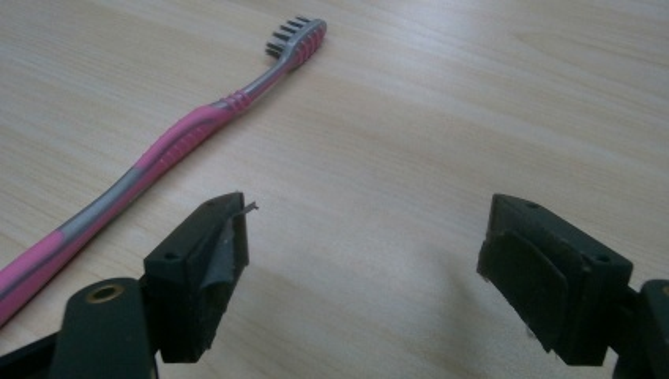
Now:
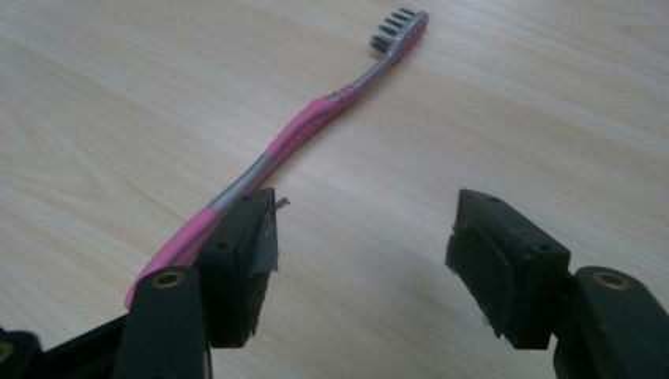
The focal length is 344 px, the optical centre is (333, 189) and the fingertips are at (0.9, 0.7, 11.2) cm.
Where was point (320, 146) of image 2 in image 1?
[205, 158]
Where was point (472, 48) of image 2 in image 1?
[372, 54]
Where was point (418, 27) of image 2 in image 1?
[314, 33]
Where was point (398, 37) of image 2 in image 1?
[291, 42]
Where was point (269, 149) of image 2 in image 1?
[139, 161]
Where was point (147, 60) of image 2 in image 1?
[15, 75]
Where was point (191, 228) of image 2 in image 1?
[33, 255]
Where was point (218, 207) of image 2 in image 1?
[71, 232]
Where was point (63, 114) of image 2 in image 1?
out of view
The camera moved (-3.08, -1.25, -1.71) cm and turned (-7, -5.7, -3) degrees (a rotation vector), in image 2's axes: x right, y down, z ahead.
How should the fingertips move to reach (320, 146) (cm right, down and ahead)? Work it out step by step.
In image 1: (205, 158)
Lens distortion: small
With the camera's turn undone = (205, 158) rotated by (7, 5.7, 3) degrees = (243, 111)
Shift in x = 243 - 320 = -77 px
Pixels from centre = 243 - 333 = -90 px
Depth = (focal length * move right - pixels from centre * move ahead) / shift = (344 * (-3.08) - (-90) * (-1.71)) / (-77) = (-1059.52 - 153.9) / (-77) = -1213.42 / (-77) = 15.8 cm
Right of the camera = (x - centre x) * depth / focal length = (320 - 333) * 15.8 / 344 = -0.6 cm
Down from the camera = (y - centre y) * depth / focal length = (146 - 189) * 15.8 / 344 = -2.0 cm
Offset = (right, down, depth) - fingertips = (-0.6, -2.0, 15.8) - (0.9, 0.7, 11.2) = (-1.5, -2.7, 4.6) cm
Between the fingers? no
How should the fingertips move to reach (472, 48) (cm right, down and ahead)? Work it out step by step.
In image 1: (372, 54)
Lens distortion: small
With the camera's turn undone = (372, 54) rotated by (7, 5.7, 3) degrees = (419, 3)
Shift in x = 419 - 472 = -53 px
Pixels from centre = 419 - 333 = 86 px
Depth = (focal length * move right - pixels from centre * move ahead) / shift = (344 * (-3.08) - 86 * (-1.71)) / (-53) = (-1059.52 - (-147.06)) / (-53) = -912.46 / (-53) = 17.2 cm
Right of the camera = (x - centre x) * depth / focal length = (472 - 333) * 17.2 / 344 = 6.9 cm
Down from the camera = (y - centre y) * depth / focal length = (48 - 189) * 17.2 / 344 = -7.0 cm
Offset = (right, down, depth) - fingertips = (6.9, -7.0, 17.2) - (0.9, 0.7, 11.2) = (6.0, -7.7, 6.0) cm
Between the fingers? no
